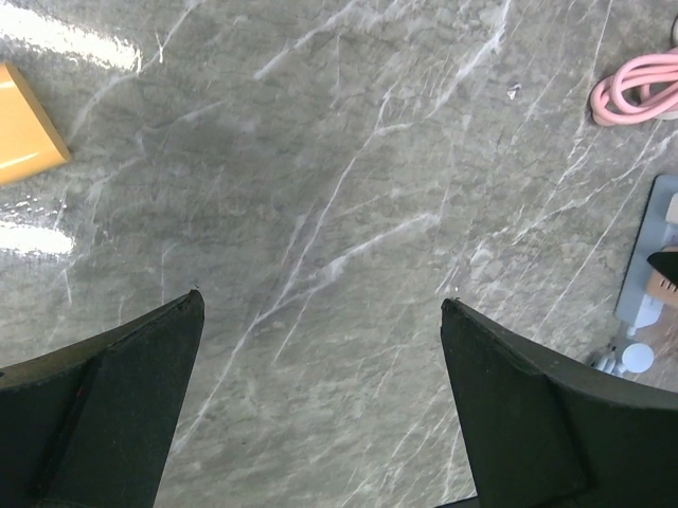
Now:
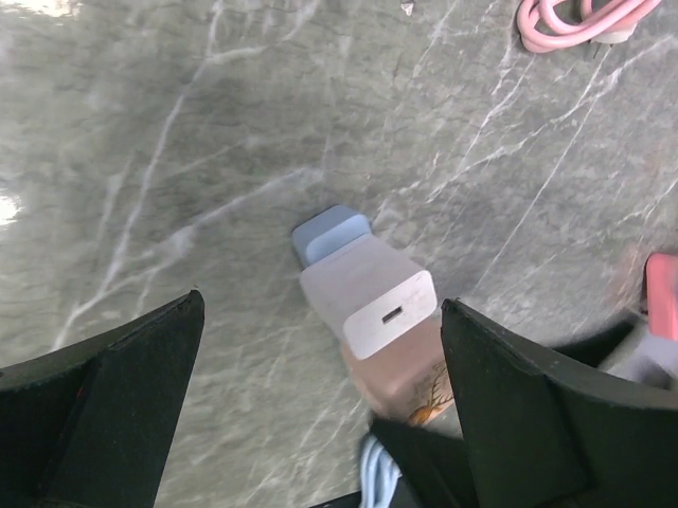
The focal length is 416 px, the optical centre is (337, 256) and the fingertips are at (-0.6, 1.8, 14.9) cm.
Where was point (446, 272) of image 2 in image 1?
[521, 305]
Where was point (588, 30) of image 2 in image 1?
[649, 111]
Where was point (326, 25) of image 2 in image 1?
[455, 107]
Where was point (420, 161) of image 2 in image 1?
[510, 210]
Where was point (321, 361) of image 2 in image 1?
[418, 377]
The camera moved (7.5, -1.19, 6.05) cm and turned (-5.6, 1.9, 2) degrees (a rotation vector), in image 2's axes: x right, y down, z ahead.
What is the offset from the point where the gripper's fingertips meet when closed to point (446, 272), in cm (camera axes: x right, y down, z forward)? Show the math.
In image 1: (521, 305)
Lens distortion: small
Without the rotation = (521, 305) rotated by (5.6, -1.9, -2) degrees = (505, 258)
Shift in x = 505 - 446 = 59 px
Pixels from centre = 505 - 337 = 168 px
Depth = (focal length × move right - pixels from centre × move ahead) / shift = (416 × 7.5 - 168 × 6.05) / 59 = (3120 - 1016.4) / 59 = 2103.6 / 59 = 35.7 cm
Right of the camera = (x - centre x) × depth / focal length = (446 - 337) × 35.7 / 416 = 9.4 cm
Down from the camera = (y - centre y) × depth / focal length = (272 - 256) × 35.7 / 416 = 1.4 cm
From the fingertips = (right, down, depth) - fingertips = (9.4, 1.4, 35.7) - (-0.6, 1.8, 14.9) = (10.0, -0.4, 20.8) cm
Between the fingers? no
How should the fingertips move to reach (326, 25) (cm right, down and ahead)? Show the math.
In image 1: (455, 107)
Lens distortion: small
Without the rotation = (455, 107) rotated by (5.6, -1.9, -2) degrees = (439, 57)
Shift in x = 439 - 326 = 113 px
Pixels from centre = 439 - 337 = 102 px
Depth = (focal length × move right - pixels from centre × move ahead) / shift = (416 × 7.5 - 102 × 6.05) / 113 = (3120 - 617.1) / 113 = 2502.9 / 113 = 22.1 cm
Right of the camera = (x - centre x) × depth / focal length = (326 - 337) × 22.1 / 416 = -0.6 cm
Down from the camera = (y - centre y) × depth / focal length = (25 - 256) × 22.1 / 416 = -12.3 cm
From the fingertips = (right, down, depth) - fingertips = (-0.6, -12.3, 22.1) - (-0.6, 1.8, 14.9) = (0.0, -14.1, 7.2) cm
Between the fingers? no
